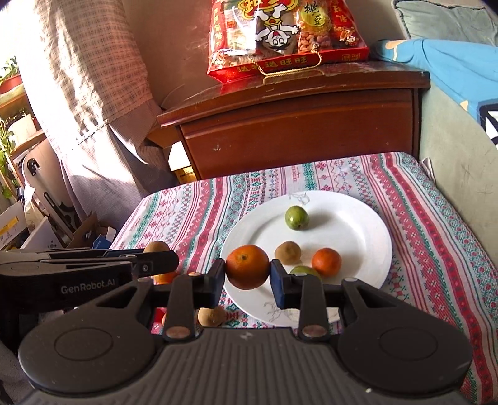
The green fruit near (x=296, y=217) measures 0.031 m across.
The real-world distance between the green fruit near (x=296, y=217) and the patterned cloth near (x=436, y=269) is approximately 0.181 m.
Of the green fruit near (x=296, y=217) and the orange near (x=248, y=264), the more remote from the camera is the green fruit.
